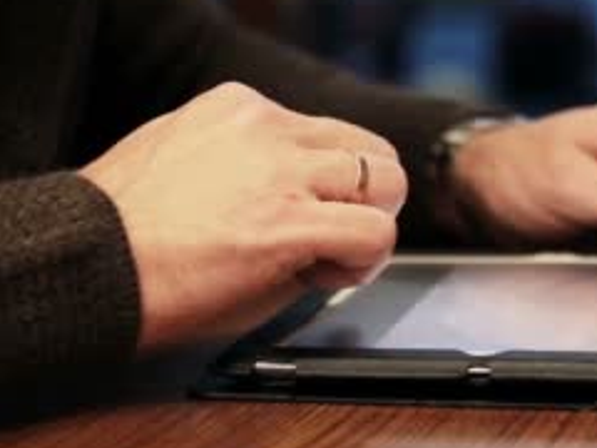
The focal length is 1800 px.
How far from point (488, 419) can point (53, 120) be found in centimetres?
42

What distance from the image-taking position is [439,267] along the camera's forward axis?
39.9 inches

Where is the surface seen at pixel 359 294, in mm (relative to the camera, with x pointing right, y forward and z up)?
(32, 941, -37)

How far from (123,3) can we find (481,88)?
1389mm

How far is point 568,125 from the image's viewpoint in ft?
3.63

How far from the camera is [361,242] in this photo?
79cm

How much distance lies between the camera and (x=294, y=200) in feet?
2.59

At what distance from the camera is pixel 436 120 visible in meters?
1.14

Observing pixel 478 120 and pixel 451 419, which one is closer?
pixel 451 419

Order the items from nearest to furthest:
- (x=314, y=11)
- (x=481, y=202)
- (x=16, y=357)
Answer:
(x=16, y=357) < (x=481, y=202) < (x=314, y=11)

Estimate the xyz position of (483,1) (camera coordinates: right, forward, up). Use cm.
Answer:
(27, 260, 32)

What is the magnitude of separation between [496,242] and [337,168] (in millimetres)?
324

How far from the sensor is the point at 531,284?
0.95 metres

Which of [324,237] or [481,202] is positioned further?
[481,202]

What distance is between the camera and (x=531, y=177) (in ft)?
3.56

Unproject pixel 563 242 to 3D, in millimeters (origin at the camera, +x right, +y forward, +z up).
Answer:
(160, 1084, -11)

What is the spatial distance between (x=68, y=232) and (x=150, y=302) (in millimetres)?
50

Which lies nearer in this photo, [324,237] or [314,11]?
[324,237]

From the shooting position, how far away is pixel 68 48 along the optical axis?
1.09 metres

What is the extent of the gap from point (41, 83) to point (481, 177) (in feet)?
0.90

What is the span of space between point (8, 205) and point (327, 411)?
160mm

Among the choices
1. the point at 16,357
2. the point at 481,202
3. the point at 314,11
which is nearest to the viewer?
the point at 16,357

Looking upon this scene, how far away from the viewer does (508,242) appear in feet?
3.62
